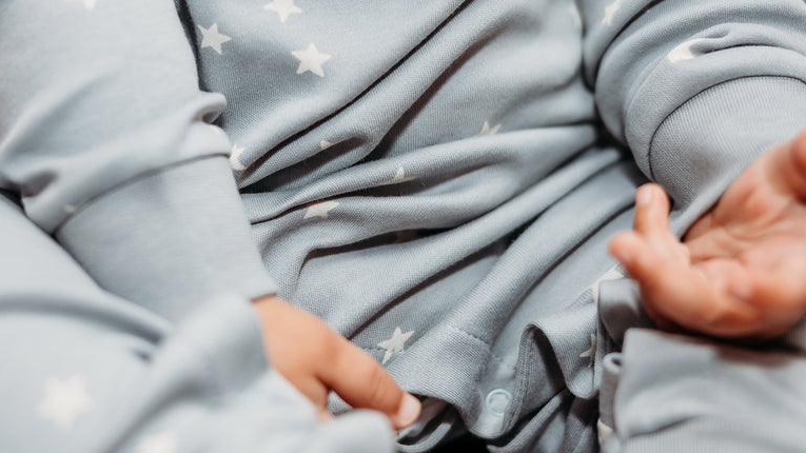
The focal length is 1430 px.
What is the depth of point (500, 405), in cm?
50.1
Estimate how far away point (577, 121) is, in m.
0.57
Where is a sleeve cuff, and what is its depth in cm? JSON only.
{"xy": [170, 239], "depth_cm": 44.7}
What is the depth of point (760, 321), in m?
0.42
